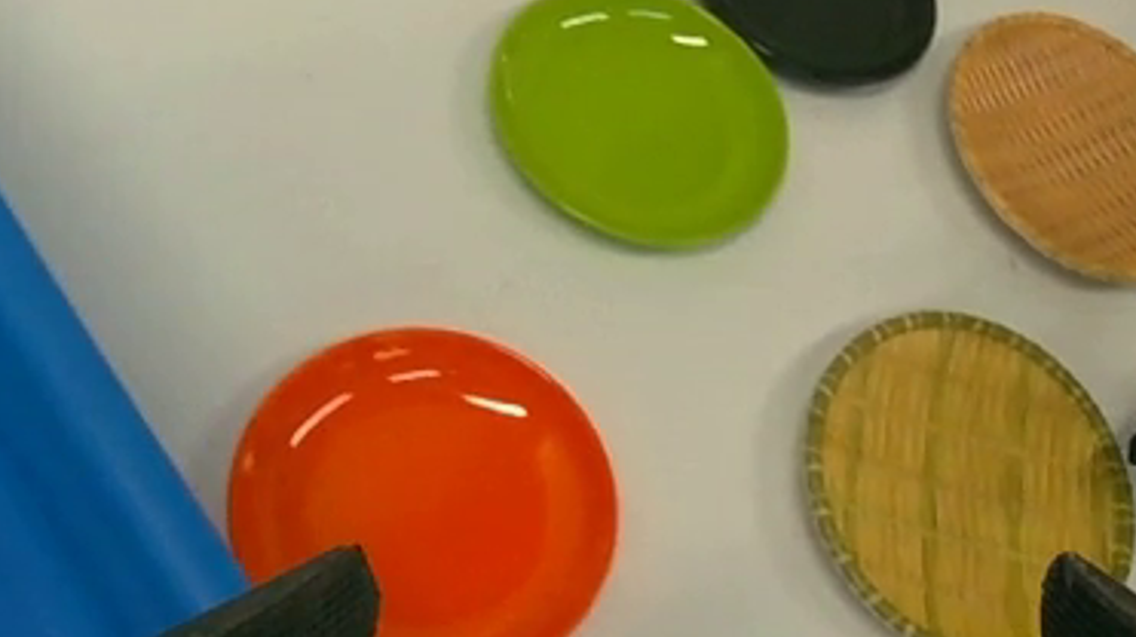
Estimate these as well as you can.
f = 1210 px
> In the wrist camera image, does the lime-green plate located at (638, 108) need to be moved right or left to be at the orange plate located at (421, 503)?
left
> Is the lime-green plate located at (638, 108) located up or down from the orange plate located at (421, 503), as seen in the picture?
up
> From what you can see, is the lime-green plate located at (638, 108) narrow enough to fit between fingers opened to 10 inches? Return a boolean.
true
